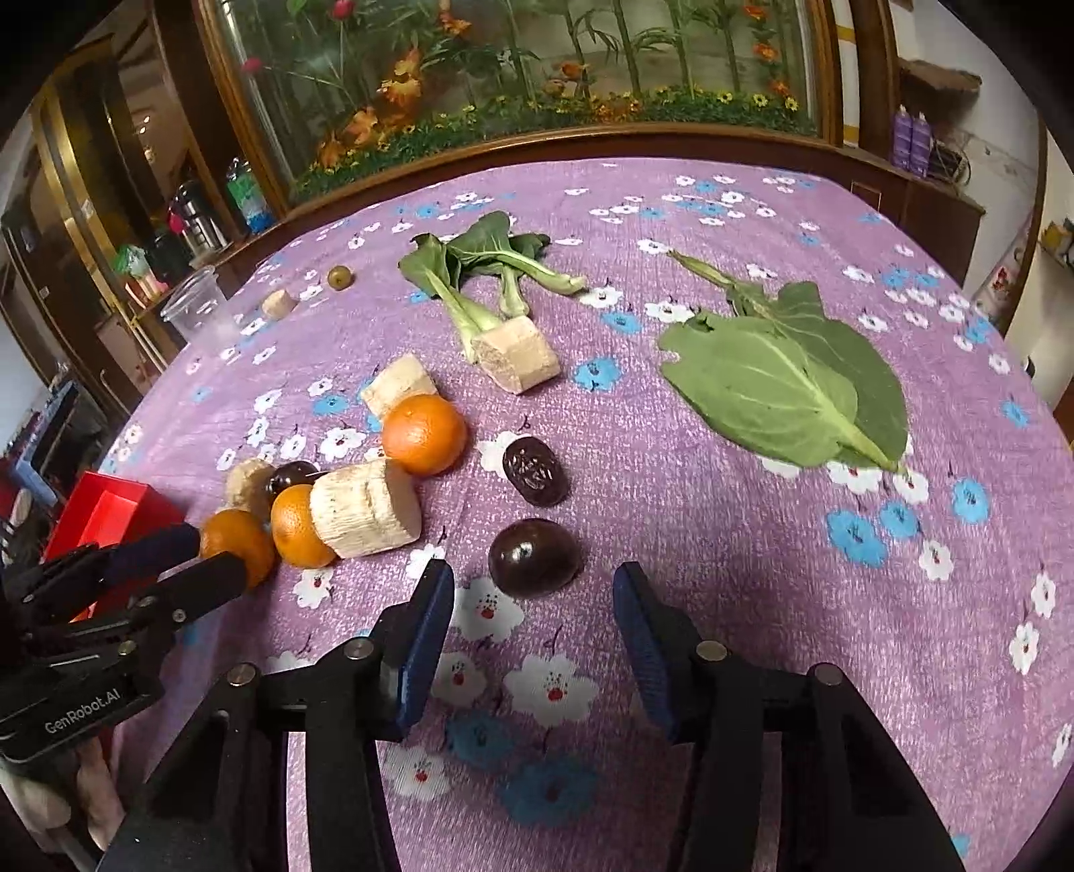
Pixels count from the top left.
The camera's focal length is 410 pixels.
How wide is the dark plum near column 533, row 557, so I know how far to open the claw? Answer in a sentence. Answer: The width across the dark plum near column 533, row 557 works out to 29 millimetres.
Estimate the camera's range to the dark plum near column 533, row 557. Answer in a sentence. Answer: The dark plum near column 533, row 557 has a depth from the camera of 118 millimetres.
